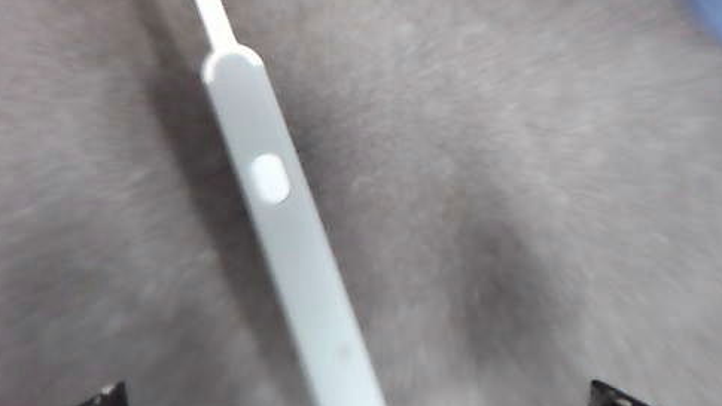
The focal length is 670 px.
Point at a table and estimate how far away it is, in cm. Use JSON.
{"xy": [585, 208], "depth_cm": 22.9}
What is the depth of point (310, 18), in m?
0.236
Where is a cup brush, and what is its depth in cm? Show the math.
Location: (301, 283)
Opposite edges: (272, 278), (334, 257)
Apparent size = sqrt((334 - 272)**2 + (278 - 257)**2) = 65 px
Real size ~ 2.0 cm
Distance = focal length * real size / apparent size = 670 * 2.0 / 65 = 20.6 cm
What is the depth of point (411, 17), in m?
0.239
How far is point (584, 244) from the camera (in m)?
0.226
